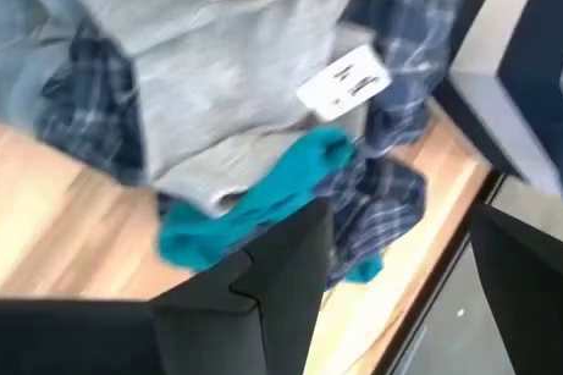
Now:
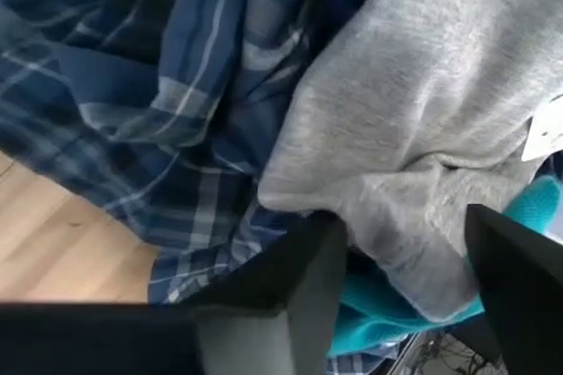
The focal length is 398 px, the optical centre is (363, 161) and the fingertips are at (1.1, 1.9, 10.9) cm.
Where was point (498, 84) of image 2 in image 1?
[248, 83]
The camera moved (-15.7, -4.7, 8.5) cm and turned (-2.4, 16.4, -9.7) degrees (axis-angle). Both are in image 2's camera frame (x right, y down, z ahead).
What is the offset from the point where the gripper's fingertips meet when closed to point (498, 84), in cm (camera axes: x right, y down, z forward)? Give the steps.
Same point in image 1: (248, 83)
Lens distortion: small
Corrected for the turn = (248, 83) rotated by (2.4, -16.4, 9.7) degrees = (127, 22)
Disparity in x = 127 − 498 = -371 px
Pixels from centre = 127 − 363 = -236 px
Depth = (focal length × move right − pixels from centre × move ahead) ÷ disparity = (398 × (-15.7) − (-236) × 8.5) ÷ (-371) = (-6248.6 − (-2006)) ÷ (-371) = -4242.6 ÷ (-371) = 11.4 cm
Right of the camera = (x − centre x) × depth ÷ focal length = (498 − 363) × 11.4 ÷ 398 = 3.9 cm
Down from the camera = (y − centre y) × depth ÷ focal length = (84 − 161) × 11.4 ÷ 398 = -2.2 cm
Offset = (right, down, depth) − fingertips = (3.9, -2.2, 11.4) − (1.1, 1.9, 10.9) = (2.8, -4.1, 0.5) cm
Between the fingers? no
